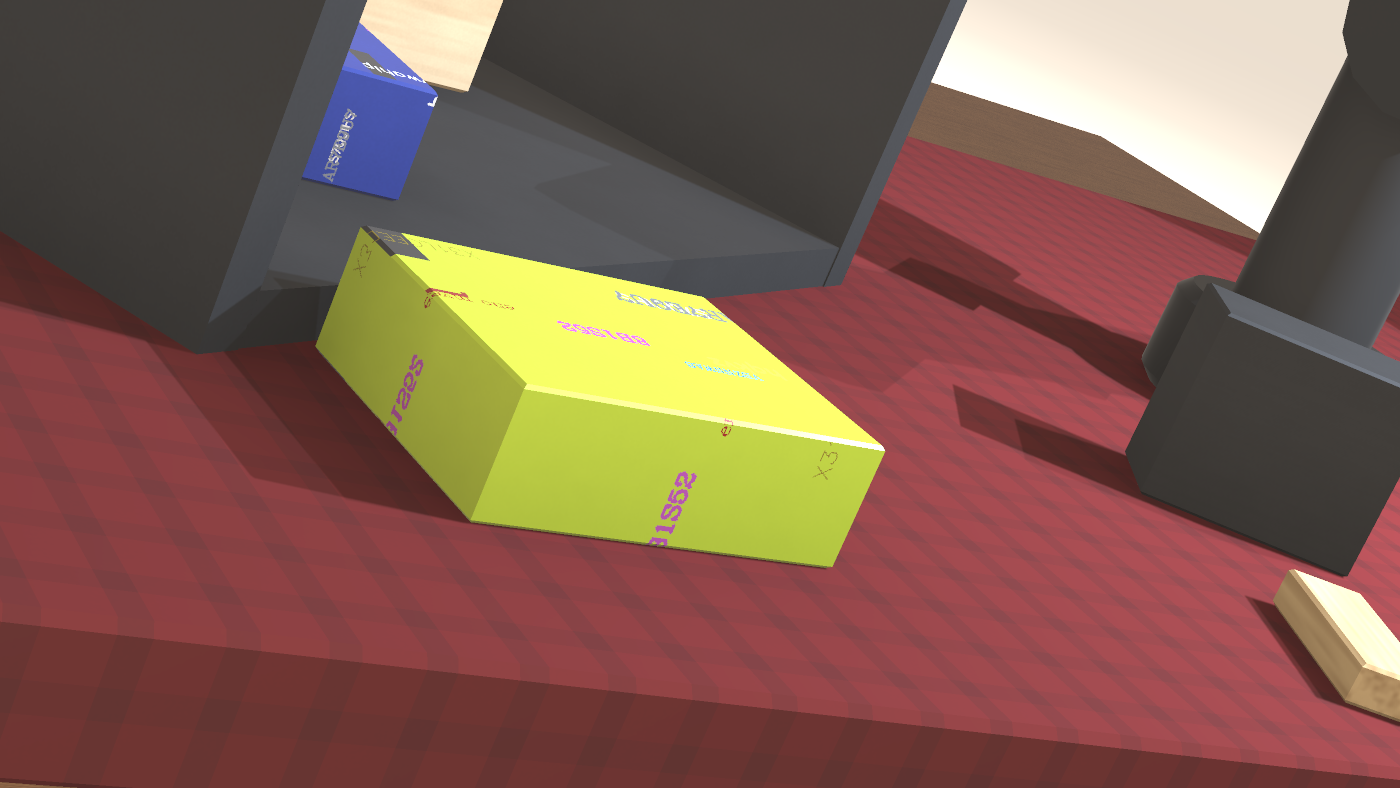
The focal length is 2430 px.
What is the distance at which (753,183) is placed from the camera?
74.4 centimetres

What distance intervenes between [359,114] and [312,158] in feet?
0.049

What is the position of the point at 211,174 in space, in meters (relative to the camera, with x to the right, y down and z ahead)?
(-0.094, -0.042, 0.467)

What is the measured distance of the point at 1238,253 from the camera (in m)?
1.133

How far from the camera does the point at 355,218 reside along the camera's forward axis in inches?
21.85

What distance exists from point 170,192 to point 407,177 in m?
0.139

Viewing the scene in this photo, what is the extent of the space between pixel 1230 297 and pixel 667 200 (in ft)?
0.528

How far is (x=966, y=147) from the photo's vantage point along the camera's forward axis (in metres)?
5.667

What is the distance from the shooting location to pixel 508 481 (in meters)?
0.448

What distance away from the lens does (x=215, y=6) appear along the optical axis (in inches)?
18.25

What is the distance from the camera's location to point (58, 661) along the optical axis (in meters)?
0.356

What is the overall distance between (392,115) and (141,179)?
4.12 inches

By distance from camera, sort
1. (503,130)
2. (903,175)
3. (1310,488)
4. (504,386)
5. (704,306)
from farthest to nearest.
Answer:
(903,175) > (503,130) > (1310,488) > (704,306) > (504,386)

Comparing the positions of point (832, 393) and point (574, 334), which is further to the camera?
point (832, 393)

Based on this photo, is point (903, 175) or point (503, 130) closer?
point (503, 130)

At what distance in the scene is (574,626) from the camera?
0.424m

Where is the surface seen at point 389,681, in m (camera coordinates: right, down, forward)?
(-0.049, 0.046, 0.387)
